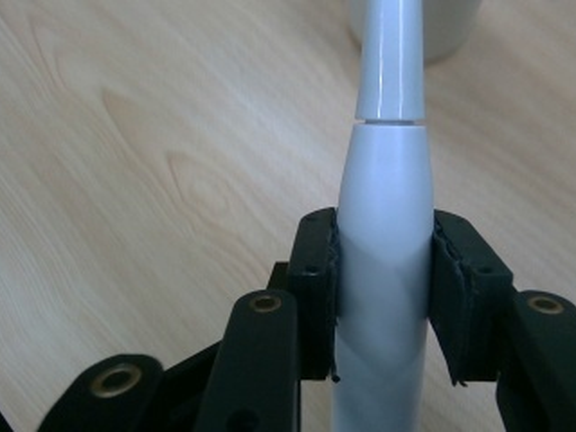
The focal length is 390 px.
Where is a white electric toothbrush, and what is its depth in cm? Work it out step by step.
Position in the image: (386, 193)
Edges: (337, 215), (432, 217)
Size in pixels = sqrt((432 - 337)^2 + (217 - 215)^2) = 95 px
Physical size ≈ 2.2 cm
Depth = focal length * physical size / size in pixels = 390 * 2.2 / 95 = 9.0 cm
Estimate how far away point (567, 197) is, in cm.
19.0
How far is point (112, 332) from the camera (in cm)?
18.0
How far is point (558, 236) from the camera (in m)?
0.186
